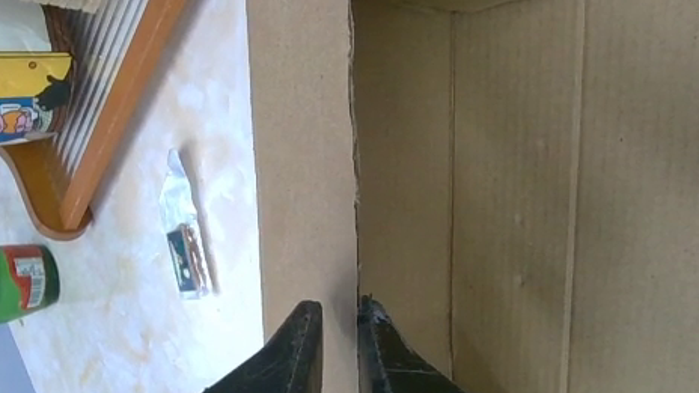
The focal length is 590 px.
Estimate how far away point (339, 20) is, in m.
0.136
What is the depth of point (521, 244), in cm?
21.7
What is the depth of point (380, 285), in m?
0.217
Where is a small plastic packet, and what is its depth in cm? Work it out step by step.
Pixel: (180, 214)
Edge pixels: (168, 159), (196, 297)
Apparent size = √((196 - 168)² + (297 - 159)²) = 141 px
Actual size ≈ 8.8 cm
Depth = focal length · actual size / apparent size = 590 · 8.8 / 141 = 36.8 cm
